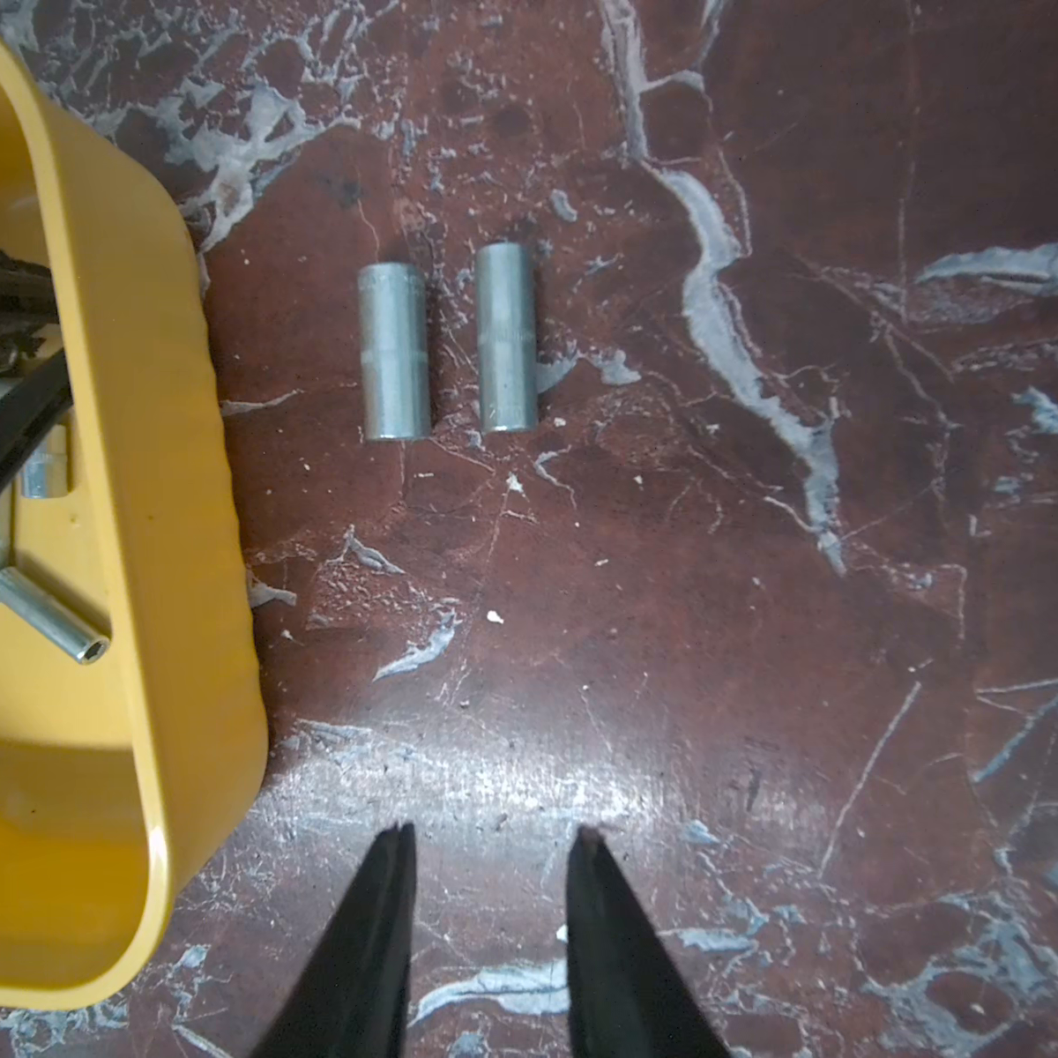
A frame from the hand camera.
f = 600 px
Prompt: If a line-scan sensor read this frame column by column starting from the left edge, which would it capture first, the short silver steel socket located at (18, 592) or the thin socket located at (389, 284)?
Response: the short silver steel socket

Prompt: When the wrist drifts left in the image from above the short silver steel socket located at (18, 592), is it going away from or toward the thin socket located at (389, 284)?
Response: away from

